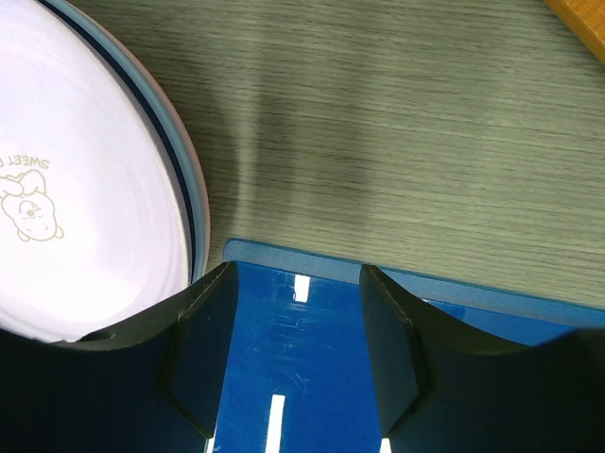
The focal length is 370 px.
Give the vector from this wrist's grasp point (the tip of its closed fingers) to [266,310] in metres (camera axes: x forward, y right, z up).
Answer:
(0.066, -0.019, -0.031)

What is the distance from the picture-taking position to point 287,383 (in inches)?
9.14

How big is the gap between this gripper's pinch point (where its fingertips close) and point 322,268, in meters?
0.054

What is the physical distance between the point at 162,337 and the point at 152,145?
0.086 m

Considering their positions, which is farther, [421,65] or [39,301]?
[39,301]

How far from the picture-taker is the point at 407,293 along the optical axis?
10.8 cm

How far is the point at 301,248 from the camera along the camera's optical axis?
0.657 feet

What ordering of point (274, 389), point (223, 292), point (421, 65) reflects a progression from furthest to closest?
point (274, 389), point (421, 65), point (223, 292)

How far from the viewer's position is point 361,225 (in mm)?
191

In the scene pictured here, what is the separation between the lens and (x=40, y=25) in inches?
5.00

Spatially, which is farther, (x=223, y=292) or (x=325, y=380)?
(x=325, y=380)

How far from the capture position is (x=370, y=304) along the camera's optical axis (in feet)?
0.409

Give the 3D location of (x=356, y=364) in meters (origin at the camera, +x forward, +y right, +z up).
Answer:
(0.220, 0.032, -0.083)

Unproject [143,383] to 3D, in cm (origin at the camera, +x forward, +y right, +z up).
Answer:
(6.3, -2.8, -2.7)

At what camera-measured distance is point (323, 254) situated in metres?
0.200

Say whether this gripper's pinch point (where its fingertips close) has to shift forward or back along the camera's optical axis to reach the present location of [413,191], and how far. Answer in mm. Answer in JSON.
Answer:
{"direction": "forward", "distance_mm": 32}

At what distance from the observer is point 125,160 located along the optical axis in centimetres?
15.2

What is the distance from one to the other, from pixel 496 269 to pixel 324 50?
0.138 metres

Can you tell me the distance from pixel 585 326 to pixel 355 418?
0.465 ft

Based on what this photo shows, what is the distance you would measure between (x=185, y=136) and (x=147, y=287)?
7.7 centimetres

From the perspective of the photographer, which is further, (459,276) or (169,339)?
(459,276)

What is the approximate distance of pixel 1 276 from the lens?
20.1cm

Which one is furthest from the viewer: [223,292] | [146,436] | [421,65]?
[421,65]

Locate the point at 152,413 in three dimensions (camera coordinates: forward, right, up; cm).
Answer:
(6.8, -2.8, -3.5)

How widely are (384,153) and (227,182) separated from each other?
8.0cm

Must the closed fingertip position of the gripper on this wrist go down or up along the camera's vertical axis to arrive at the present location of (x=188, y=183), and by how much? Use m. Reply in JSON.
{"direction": "up", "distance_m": 0.035}

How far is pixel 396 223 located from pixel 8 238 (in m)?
0.200
